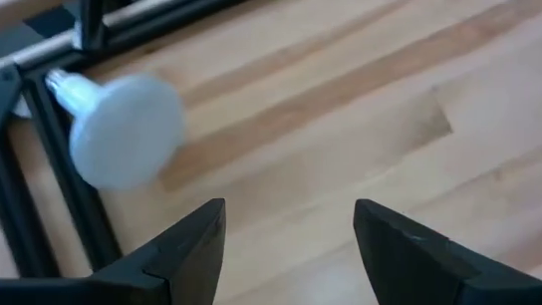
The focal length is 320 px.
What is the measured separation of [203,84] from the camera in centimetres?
29.8

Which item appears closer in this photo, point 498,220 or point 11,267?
point 11,267

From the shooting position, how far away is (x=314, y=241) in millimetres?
285

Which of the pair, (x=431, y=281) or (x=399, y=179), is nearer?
(x=431, y=281)

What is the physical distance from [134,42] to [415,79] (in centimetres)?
26.4

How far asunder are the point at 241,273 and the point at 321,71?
0.647 ft

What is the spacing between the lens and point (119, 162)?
0.770 ft

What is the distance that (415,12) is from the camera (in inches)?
12.46

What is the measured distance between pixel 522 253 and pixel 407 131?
0.489 ft

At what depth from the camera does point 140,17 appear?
288mm

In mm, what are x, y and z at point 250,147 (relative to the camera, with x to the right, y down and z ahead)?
(-19, -5, 293)

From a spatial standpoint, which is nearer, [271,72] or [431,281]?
[431,281]

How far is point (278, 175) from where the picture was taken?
0.29 meters

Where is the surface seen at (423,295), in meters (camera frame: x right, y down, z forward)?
(0.033, 0.031, 0.069)

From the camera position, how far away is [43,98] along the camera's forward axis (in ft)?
0.88

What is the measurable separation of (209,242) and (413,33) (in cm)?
31.0

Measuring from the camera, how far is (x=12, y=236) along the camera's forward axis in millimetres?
254

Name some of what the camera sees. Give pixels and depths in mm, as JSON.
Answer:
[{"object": "black frame rail", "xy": [79, 189], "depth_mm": 266}]
